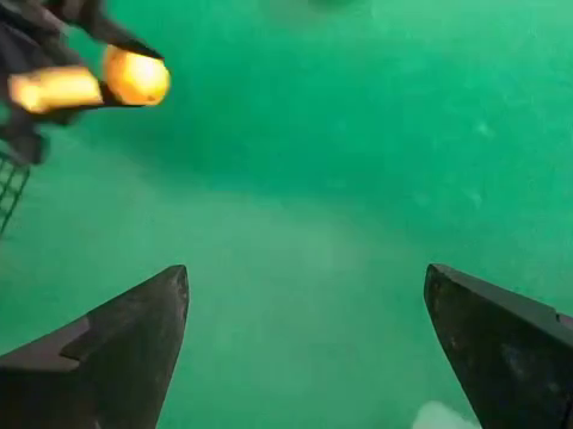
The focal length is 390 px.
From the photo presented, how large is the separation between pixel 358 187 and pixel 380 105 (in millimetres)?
71

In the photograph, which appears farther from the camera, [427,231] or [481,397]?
[427,231]

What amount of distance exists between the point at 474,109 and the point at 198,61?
0.263 metres

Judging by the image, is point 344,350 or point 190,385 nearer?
point 344,350

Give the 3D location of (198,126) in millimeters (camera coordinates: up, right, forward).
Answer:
(87, -87, 382)

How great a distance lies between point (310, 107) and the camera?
344 mm

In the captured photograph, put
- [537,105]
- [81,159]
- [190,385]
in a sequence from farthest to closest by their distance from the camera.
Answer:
[81,159]
[190,385]
[537,105]

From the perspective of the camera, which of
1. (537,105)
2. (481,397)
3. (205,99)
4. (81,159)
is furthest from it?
(81,159)

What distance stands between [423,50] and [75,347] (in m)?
0.333

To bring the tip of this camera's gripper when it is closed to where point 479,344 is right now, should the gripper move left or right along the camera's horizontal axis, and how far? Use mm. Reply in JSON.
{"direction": "right", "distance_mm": 33}

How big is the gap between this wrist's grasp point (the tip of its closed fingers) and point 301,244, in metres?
0.220

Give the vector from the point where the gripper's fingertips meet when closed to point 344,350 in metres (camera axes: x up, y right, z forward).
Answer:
(-0.089, 0.037, 0.196)

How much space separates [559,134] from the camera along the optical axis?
27.7cm

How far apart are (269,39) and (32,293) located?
37.6cm

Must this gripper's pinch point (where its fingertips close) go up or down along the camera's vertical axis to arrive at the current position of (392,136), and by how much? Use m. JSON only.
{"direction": "up", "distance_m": 0.082}

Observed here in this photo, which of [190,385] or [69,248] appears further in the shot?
[69,248]

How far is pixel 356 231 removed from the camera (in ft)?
1.035

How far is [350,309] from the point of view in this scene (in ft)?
1.012

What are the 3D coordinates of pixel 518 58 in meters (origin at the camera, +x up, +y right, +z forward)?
(0.117, 0.174, 0.292)

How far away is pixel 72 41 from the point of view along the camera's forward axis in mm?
460

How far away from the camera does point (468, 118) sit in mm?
299

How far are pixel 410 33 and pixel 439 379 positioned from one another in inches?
10.75

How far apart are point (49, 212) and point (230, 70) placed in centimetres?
26.4

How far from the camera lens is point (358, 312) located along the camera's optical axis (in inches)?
12.04

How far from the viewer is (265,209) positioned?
345 mm

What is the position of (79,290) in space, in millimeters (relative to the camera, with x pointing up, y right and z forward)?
(-81, -220, 404)

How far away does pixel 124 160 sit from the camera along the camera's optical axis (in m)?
0.408
